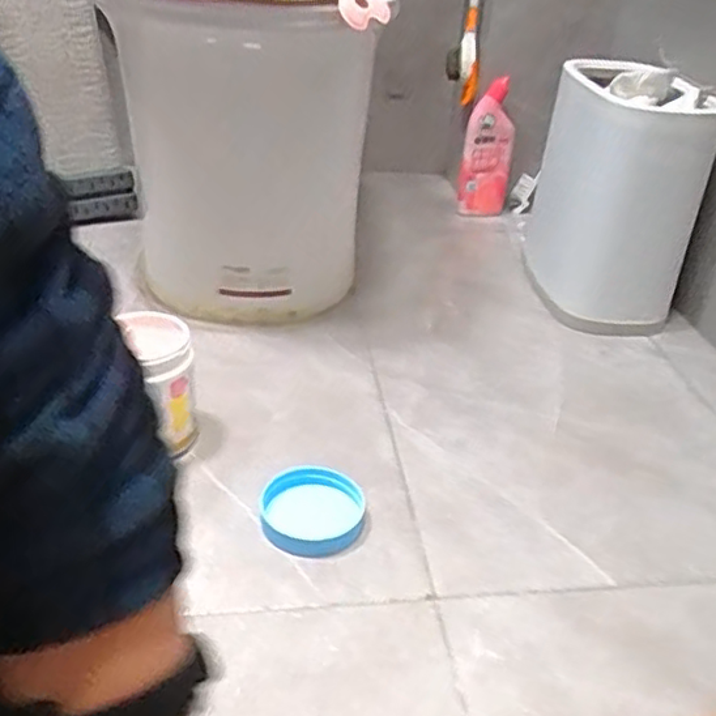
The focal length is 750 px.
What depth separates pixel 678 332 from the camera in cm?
97.1

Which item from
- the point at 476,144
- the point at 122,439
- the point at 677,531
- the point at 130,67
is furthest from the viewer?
the point at 476,144

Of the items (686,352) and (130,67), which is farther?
(686,352)

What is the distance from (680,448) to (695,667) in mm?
269

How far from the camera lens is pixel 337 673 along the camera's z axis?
567mm

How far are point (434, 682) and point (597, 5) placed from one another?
688mm

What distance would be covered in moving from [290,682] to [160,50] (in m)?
0.613

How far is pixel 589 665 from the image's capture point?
1.919 ft

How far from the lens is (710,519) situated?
28.39 inches

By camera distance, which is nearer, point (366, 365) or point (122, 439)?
point (122, 439)

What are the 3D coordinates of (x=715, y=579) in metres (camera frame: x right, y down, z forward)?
(0.313, 0.194, 0.656)

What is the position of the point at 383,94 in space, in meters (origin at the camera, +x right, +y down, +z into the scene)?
(0.042, -0.436, 1.243)

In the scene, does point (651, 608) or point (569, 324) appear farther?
point (569, 324)

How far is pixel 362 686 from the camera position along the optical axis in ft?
1.837

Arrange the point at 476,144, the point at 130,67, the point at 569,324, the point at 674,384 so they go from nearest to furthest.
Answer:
the point at 130,67
the point at 674,384
the point at 569,324
the point at 476,144

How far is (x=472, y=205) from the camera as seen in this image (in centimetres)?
122.8

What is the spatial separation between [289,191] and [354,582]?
0.478 m

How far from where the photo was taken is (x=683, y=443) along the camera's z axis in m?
0.798

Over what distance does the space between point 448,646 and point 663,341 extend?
54.6cm

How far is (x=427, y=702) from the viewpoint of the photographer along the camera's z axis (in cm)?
55.3

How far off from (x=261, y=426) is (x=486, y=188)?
612mm

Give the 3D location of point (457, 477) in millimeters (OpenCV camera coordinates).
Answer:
(101, 121, 756)

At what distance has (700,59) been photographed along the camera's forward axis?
750mm
